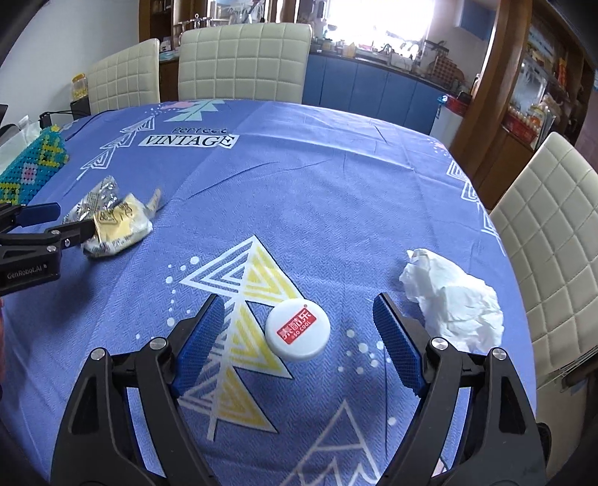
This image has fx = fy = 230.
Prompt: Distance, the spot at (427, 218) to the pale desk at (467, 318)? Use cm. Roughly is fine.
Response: I can't tell, because I don't see any pale desk.

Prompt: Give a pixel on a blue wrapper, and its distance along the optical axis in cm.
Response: I can't see the blue wrapper here.

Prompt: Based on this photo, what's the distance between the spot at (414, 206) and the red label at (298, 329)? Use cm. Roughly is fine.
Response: The spot at (414, 206) and the red label at (298, 329) are 19 cm apart.

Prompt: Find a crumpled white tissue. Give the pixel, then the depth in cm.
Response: (453, 299), 12 cm

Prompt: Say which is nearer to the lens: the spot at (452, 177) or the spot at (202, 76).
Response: Between the spot at (452, 177) and the spot at (202, 76), the one that comes first in depth is the spot at (452, 177).

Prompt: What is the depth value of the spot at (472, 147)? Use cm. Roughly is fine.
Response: The spot at (472, 147) lies at roughly 130 cm from the camera.

